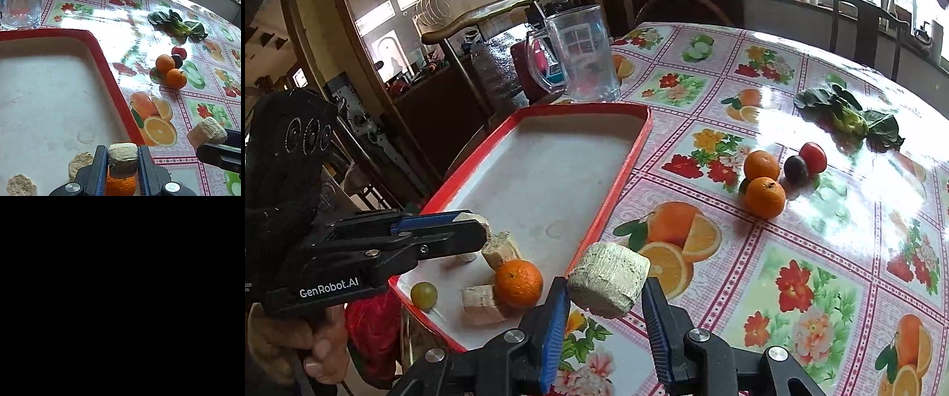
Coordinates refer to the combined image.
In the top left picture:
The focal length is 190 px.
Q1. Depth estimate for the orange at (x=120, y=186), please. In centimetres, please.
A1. 14.7cm

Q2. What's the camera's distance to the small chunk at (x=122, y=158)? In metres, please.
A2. 0.110m

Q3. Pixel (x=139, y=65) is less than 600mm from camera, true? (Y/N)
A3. Y

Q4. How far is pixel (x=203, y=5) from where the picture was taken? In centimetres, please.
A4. 154.7cm

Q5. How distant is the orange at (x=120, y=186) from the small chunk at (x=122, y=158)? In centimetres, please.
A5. 5.3cm

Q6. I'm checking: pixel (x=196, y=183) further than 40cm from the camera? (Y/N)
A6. N

